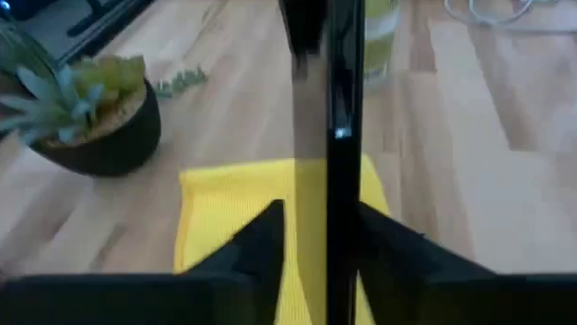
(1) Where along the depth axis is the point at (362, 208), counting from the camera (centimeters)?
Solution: Roughly 9.5cm.
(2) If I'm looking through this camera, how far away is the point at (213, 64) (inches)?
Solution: Estimated at 15.2in.
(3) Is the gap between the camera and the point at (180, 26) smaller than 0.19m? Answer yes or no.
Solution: No
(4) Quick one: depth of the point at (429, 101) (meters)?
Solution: 0.295m from the camera.
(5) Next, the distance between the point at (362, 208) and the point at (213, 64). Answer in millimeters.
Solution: It comes to 344mm.
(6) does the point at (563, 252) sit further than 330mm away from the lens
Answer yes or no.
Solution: No
